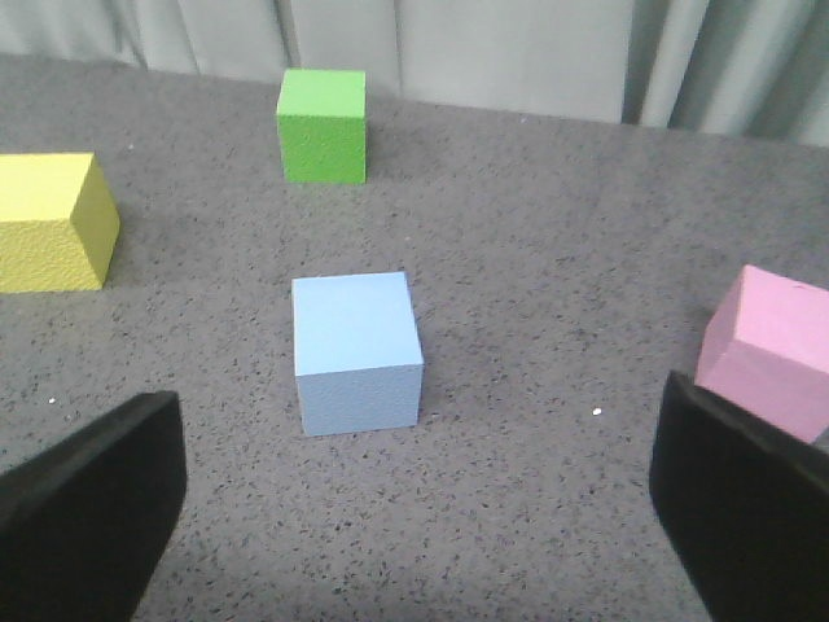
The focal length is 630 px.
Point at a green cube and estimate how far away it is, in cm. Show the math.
Position in the image: (320, 109)
Edge pixels: (321, 70), (321, 182)
Size in the image = 182 − 70 = 112 px
Actual size ≈ 8.2 cm
Depth = focal length × actual size ÷ size in the image = 630 × 8.2 ÷ 112 = 46.1 cm
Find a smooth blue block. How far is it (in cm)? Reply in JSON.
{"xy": [358, 359], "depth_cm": 30.0}
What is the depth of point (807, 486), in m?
0.072
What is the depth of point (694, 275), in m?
0.434
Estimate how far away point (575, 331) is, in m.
0.396
